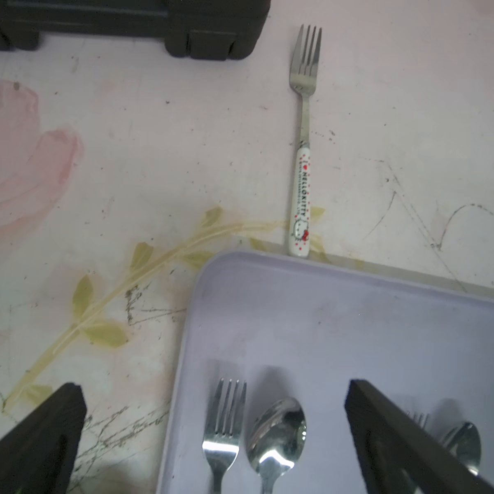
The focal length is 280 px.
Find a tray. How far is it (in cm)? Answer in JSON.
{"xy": [295, 326], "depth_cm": 19.8}
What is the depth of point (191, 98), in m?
0.220
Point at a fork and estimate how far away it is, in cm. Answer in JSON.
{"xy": [306, 50], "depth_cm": 24.2}
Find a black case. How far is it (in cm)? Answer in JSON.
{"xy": [213, 29], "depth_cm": 19.2}
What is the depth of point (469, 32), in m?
0.272
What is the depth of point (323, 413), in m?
0.191
